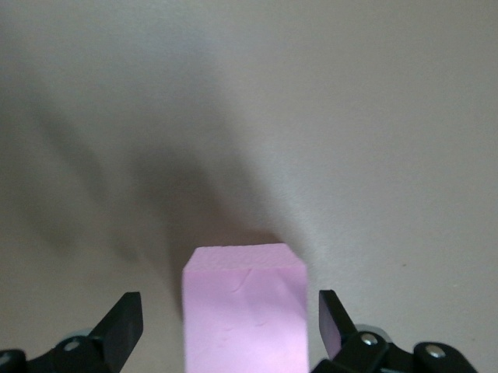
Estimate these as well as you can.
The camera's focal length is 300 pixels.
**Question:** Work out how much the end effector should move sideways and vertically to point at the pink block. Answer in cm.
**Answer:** Right 0.8 cm / up 1.3 cm.

